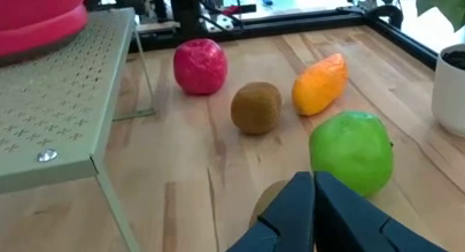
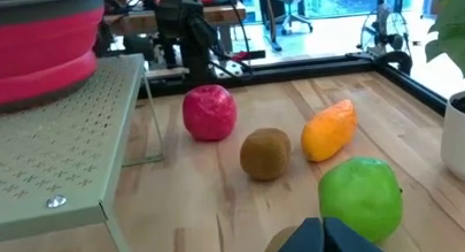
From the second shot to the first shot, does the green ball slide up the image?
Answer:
Yes
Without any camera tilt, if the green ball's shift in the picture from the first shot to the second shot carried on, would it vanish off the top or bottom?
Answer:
Bottom
